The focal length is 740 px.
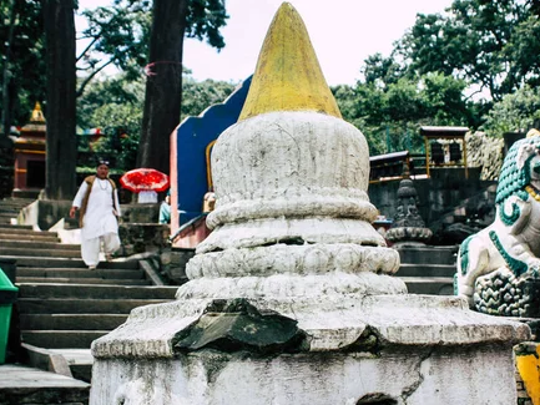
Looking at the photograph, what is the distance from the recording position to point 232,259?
2681 millimetres

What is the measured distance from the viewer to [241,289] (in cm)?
259

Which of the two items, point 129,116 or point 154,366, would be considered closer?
point 154,366

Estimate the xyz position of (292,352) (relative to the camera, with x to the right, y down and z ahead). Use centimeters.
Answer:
(7, 44, 218)

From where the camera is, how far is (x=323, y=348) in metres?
2.20

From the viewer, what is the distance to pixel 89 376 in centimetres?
569

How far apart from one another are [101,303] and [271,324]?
255 inches

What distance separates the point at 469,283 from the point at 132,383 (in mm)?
4075

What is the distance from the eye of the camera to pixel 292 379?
2.20 metres

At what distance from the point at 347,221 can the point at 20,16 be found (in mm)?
28489

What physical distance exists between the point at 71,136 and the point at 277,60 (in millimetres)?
14731

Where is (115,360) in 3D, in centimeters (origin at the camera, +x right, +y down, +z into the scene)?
(-56, 58, 269)

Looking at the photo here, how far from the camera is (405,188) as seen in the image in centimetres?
1571

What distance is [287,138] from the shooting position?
2735 millimetres

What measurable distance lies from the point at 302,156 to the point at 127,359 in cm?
96

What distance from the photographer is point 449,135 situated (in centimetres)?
2316

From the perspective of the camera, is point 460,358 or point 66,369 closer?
point 460,358

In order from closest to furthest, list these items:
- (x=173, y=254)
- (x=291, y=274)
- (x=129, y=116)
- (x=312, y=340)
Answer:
1. (x=312, y=340)
2. (x=291, y=274)
3. (x=173, y=254)
4. (x=129, y=116)

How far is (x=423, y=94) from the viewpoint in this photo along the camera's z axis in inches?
1234

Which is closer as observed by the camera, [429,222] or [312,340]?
[312,340]

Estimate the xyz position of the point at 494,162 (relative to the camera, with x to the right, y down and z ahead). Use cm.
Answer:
(761, -135, 2497)

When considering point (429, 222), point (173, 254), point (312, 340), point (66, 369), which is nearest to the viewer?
point (312, 340)

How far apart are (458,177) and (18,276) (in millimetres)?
15520
